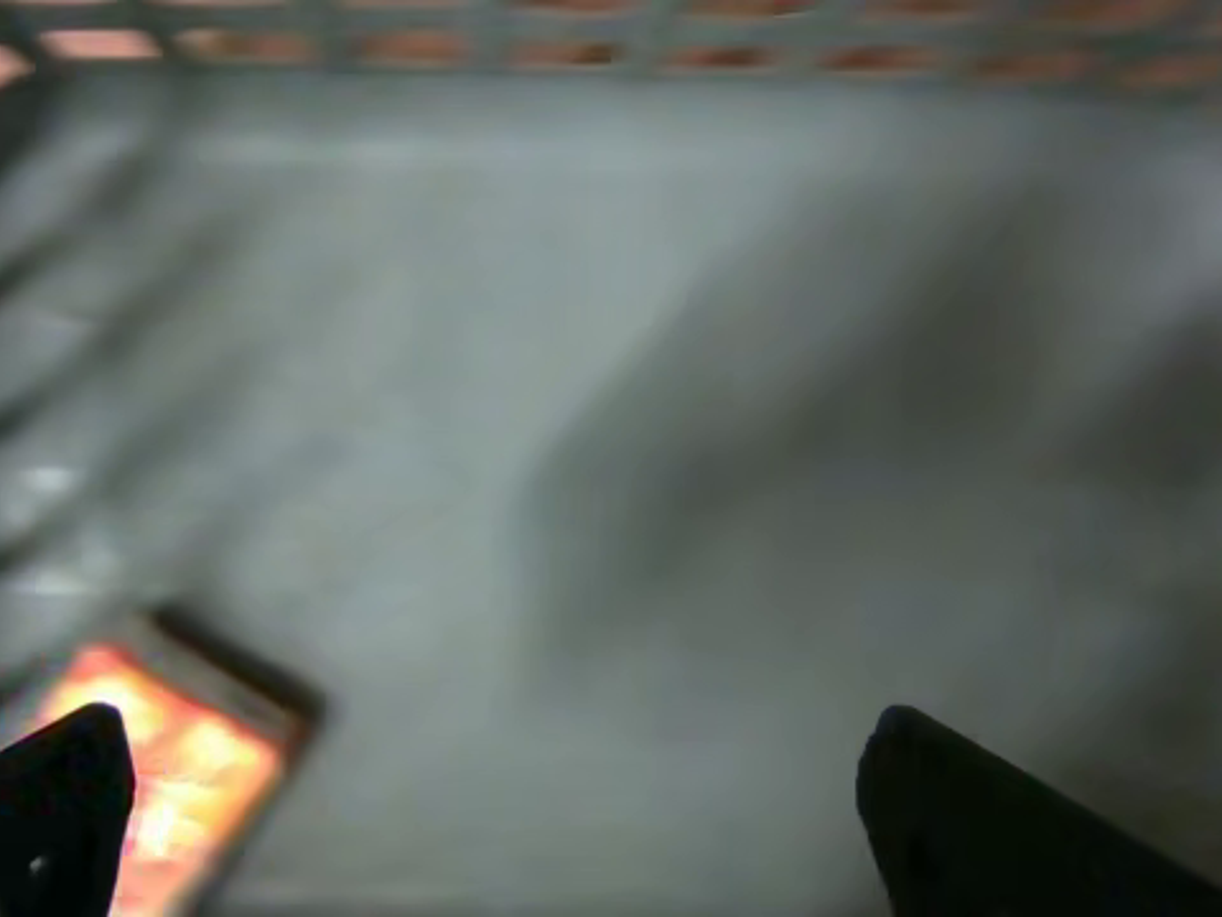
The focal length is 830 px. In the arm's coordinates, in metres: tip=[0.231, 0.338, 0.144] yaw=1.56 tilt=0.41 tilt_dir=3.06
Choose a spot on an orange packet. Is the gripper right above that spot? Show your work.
Orange packet: at (171, 767)
Where the gripper would land: (474, 562)
Offset right in the picture ~ -0.073 m
Offset up in the picture ~ -0.046 m
Picture right, in the arm's axes = (cos(yaw), sin(yaw)) = (cos(1.56), sin(1.56)) = (0.011, 1.000)
Picture up, in the arm's axes = (-sin(yaw), cos(yaw)) = (-1.000, 0.011)
Move = offset right * picture right + offset up * picture up = -0.073 * (0.011, 1.000) + (-0.046) * (-1.000, 0.011) = (0.045, -0.074) m
Goal = tip + move = (0.231, 0.338) + (0.045, -0.074) = (0.276, 0.264) m
Distance to move = sqrt(0.045**2 + (-0.074)**2) = 0.087 m
Lined up (within 0.02 m)? 0.087 >= 0.02, so no
